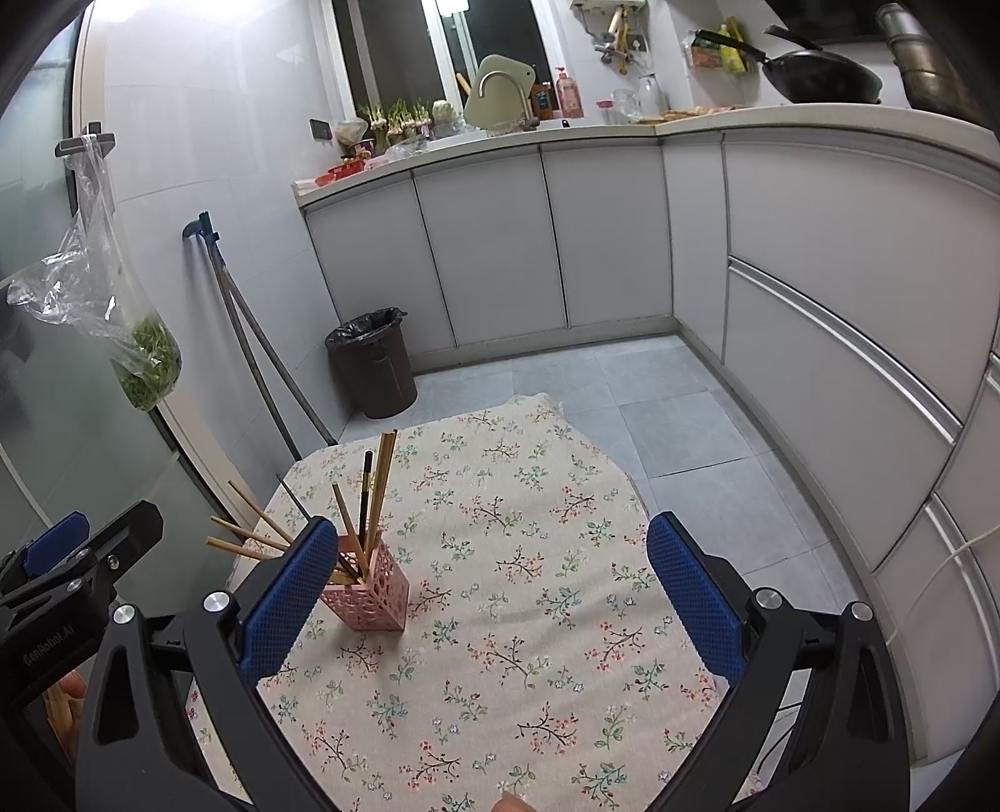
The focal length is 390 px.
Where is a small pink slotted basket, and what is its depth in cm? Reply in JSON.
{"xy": [376, 604], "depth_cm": 34.8}
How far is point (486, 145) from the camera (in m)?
0.976
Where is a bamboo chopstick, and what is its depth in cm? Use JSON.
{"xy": [213, 542], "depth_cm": 25.9}
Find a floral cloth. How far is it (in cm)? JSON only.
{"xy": [543, 672], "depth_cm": 31.4}
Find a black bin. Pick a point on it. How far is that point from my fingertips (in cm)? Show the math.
Where the fingertips would meet: pixel (496, 519), depth ≈ 12.9 cm
Black bin: pixel (366, 348), depth ≈ 111.9 cm
Ahead = object depth - fingertip depth = 111.9 - 12.9 = 99.0 cm
Right of the fingertips ≈ -38.6 cm
Down from the fingertips ≈ -23.4 cm
Straight-line distance = √(ahead² + right² + down²) = √(99.0² + (-38.6)² + (-23.4)²) = 108.8 cm
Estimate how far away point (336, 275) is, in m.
1.234
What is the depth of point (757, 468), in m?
0.762
